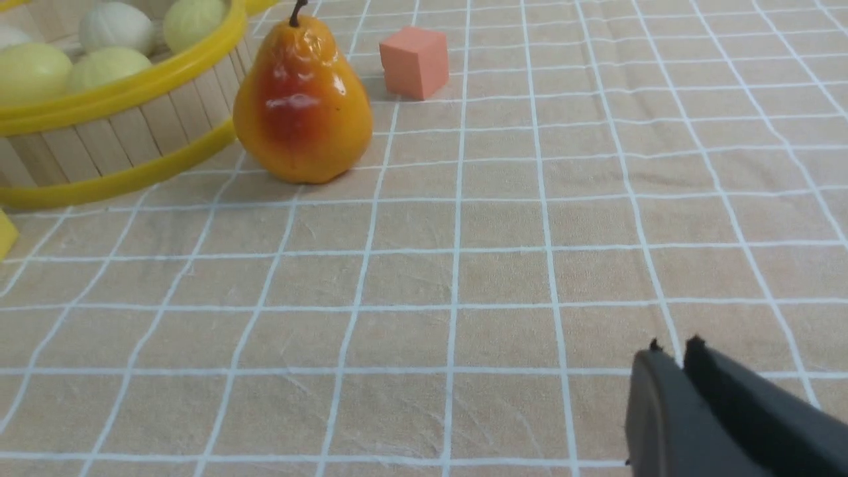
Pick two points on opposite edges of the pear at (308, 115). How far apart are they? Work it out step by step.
Real size ≈ 8.0 cm
Opposite edges: (258, 52), (351, 168)
Size in pixels = √((351 − 258)² + (168 − 52)²) = 149 px
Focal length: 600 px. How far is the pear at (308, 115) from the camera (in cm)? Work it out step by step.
Distance from the camera = focal length × real size ÷ size in pixels = 600 × 8.0 ÷ 149 = 32.2 cm
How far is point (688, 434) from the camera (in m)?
0.075
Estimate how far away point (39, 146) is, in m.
0.346
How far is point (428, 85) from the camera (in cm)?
42.8
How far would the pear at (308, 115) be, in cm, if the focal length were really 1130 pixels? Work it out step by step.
Distance from the camera = focal length × real size ÷ size in pixels = 1130 × 8.0 ÷ 149 = 60.7 cm
